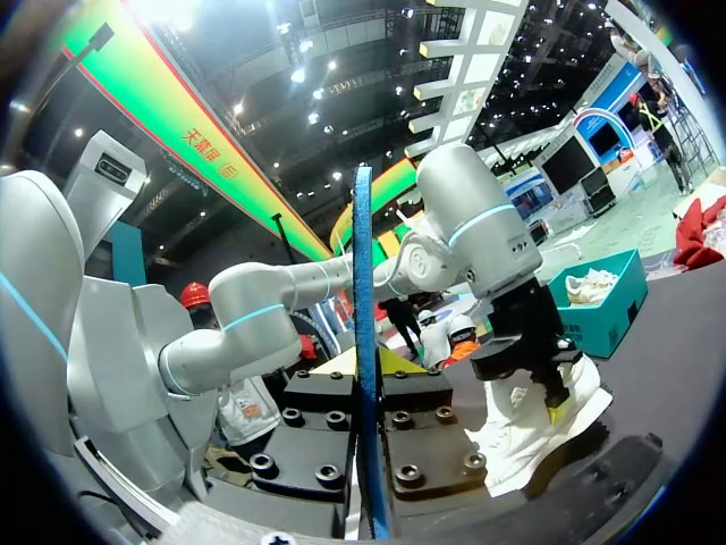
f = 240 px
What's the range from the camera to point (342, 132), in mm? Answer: Roughly 6060 millimeters from the viewpoint.
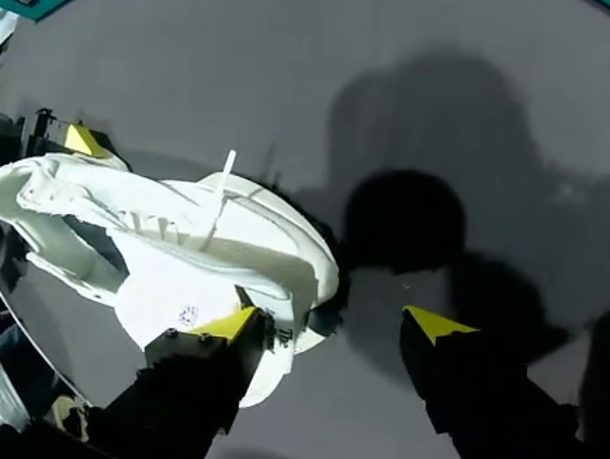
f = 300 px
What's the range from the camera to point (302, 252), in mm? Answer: Roughly 142 millimeters from the viewpoint.
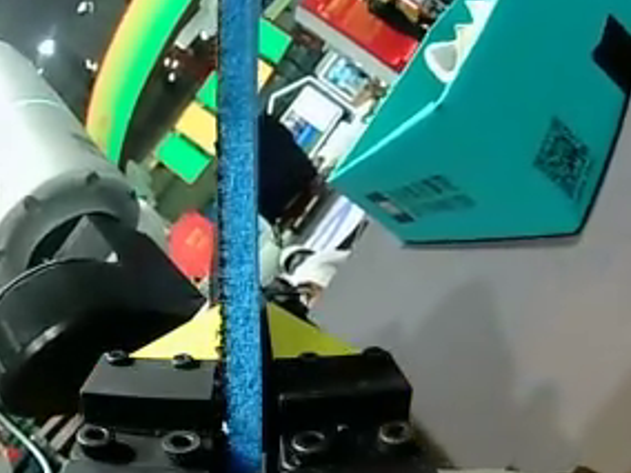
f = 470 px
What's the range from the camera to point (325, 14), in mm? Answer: Roughly 7326 millimeters from the viewpoint.
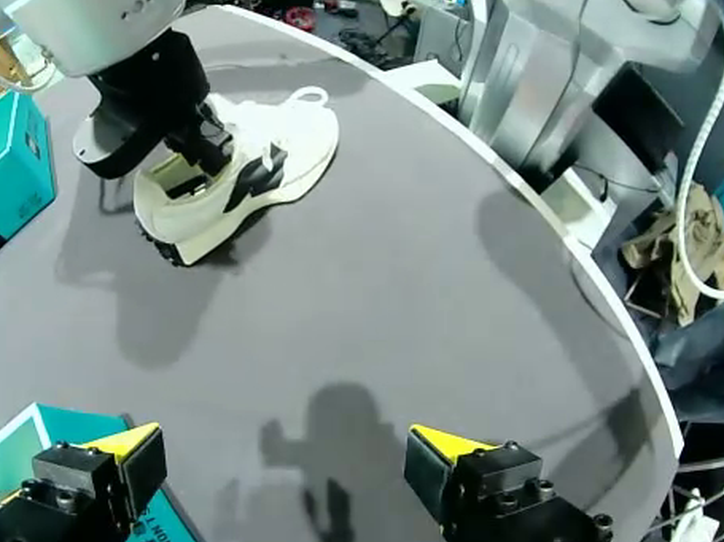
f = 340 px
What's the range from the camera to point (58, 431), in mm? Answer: Roughly 150 millimeters from the viewpoint.
